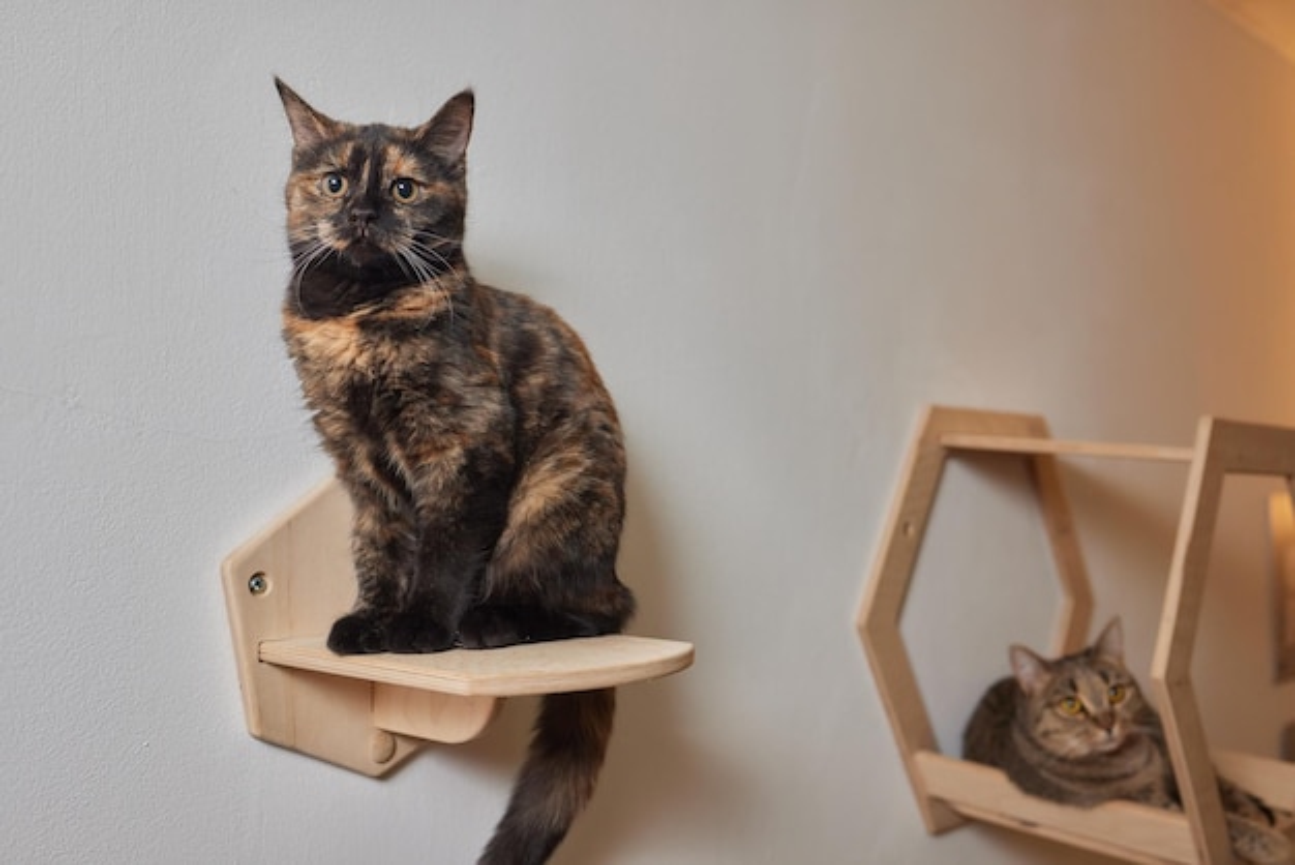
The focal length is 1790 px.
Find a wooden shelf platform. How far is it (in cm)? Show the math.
Position in the image: (383, 683)
Edges: (230, 621), (685, 667)
Apparent size = sqrt((685 - 230)^2 + (667 - 621)^2) = 457 px
Physical size: about 32.0 cm
Depth = focal length * physical size / apparent size = 1790 * 32.0 / 457 = 125.3 cm
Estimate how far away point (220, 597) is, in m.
1.237
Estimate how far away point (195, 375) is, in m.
1.229
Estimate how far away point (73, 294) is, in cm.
117.2
